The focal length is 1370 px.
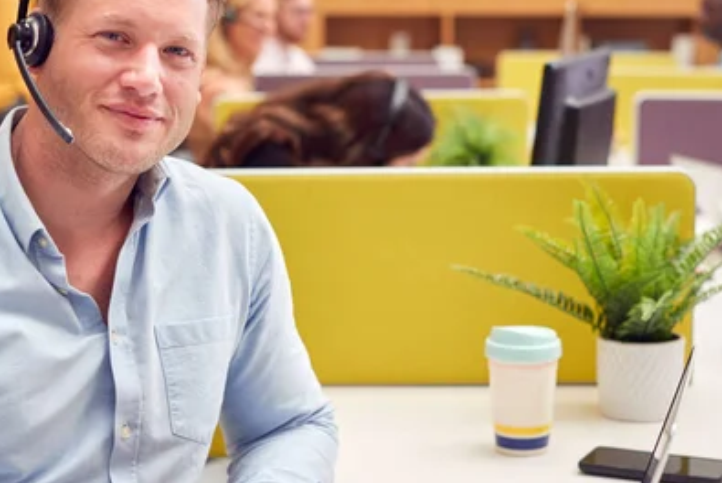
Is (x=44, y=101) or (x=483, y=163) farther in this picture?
(x=483, y=163)

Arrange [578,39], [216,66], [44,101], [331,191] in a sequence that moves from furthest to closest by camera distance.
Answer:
[578,39] → [216,66] → [331,191] → [44,101]

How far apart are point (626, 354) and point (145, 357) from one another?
697 mm

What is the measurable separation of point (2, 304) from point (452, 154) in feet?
5.11

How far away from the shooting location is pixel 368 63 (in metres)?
5.49

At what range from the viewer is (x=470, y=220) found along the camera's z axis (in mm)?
1863

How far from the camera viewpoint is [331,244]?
6.17ft

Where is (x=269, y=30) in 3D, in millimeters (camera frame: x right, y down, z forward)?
(-305, -704, 4563)

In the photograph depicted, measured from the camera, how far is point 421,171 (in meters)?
1.88

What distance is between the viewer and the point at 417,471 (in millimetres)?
1548

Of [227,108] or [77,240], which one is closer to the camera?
[77,240]

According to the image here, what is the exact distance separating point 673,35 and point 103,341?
925cm

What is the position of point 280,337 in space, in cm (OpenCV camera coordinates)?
(-8, 10, 143)

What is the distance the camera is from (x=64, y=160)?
1225mm

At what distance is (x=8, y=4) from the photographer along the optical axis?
12.7 feet

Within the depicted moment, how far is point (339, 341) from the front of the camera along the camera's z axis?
1.90 metres

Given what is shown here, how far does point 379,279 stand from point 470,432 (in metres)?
0.29

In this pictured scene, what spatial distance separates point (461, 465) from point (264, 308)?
12.6 inches

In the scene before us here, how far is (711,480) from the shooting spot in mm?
1471

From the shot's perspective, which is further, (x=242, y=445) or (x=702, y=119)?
(x=702, y=119)

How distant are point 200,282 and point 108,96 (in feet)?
0.70

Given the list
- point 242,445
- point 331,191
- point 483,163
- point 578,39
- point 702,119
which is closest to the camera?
point 242,445

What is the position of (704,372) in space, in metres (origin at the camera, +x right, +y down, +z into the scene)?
(0.48, 0.18, 1.93)
